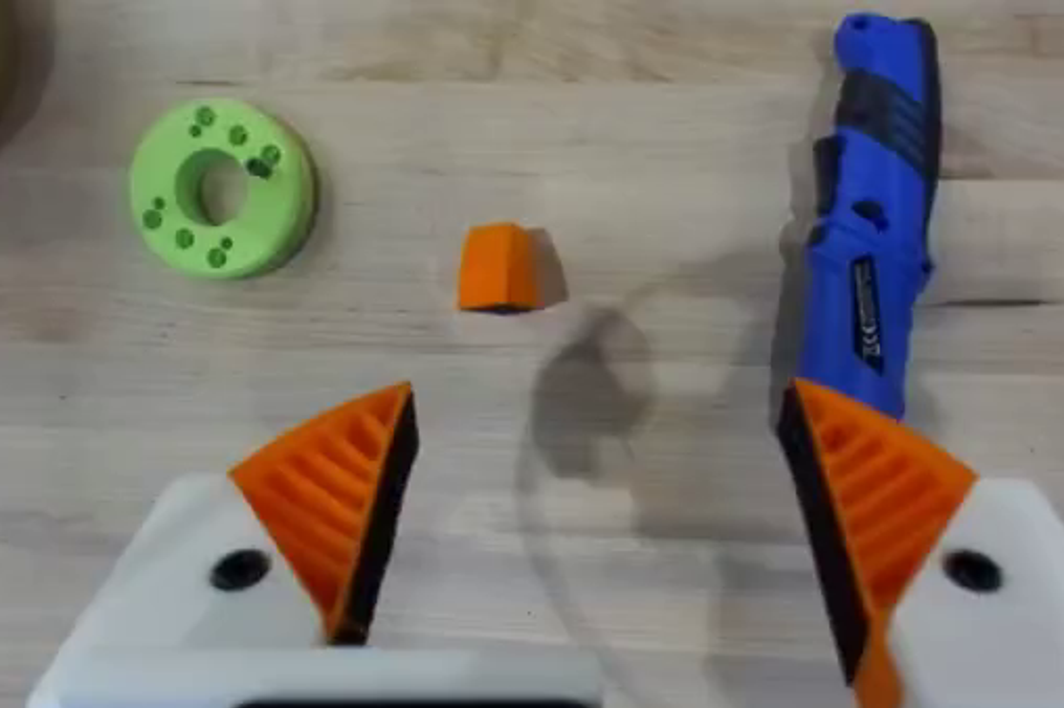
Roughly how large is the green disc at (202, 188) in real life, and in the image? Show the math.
Real size ≈ 9.0 cm
Edges: (130, 188), (315, 188)
Apparent size = 315 - 130 = 185 px
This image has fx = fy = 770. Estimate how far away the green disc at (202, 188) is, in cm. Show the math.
Distance = focal length · real size / apparent size = 770 · 9.0 / 185 = 37.5 cm
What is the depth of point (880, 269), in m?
0.327
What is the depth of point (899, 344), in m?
0.332
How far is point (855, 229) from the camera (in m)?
0.331
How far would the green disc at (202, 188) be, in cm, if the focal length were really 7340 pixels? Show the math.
Distance = focal length · real size / apparent size = 7340 · 9.0 / 185 = 357.1 cm
